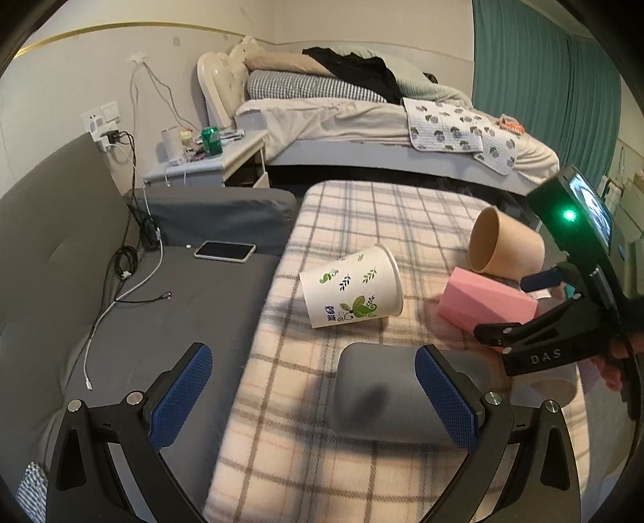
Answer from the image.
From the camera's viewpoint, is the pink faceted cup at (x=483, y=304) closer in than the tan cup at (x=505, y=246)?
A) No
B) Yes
B) Yes
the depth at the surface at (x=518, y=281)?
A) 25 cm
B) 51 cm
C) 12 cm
A) 25 cm
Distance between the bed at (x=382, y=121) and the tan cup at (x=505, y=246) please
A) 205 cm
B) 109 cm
B) 109 cm
